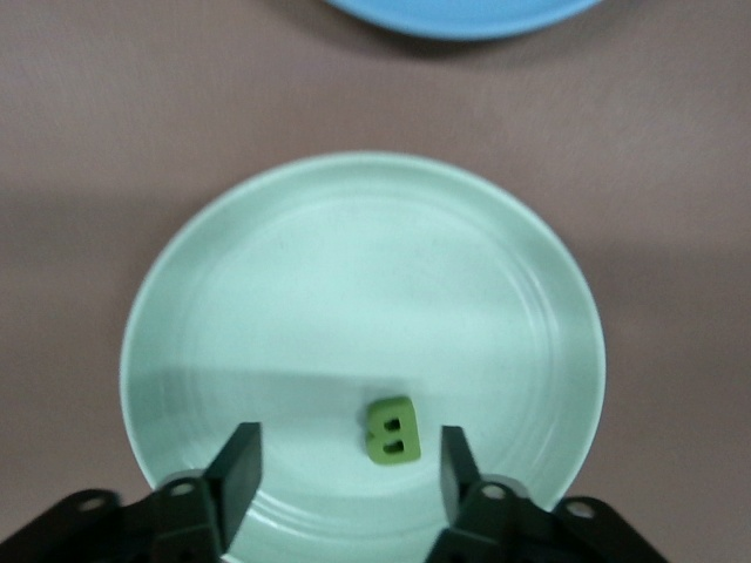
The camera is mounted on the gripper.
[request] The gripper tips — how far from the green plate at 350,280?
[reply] 70 mm
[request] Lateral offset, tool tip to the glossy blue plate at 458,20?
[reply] right: 38 mm
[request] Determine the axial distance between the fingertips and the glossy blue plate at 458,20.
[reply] 8 mm
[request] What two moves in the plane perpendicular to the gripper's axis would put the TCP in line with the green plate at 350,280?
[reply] left: 2 mm, up: 62 mm
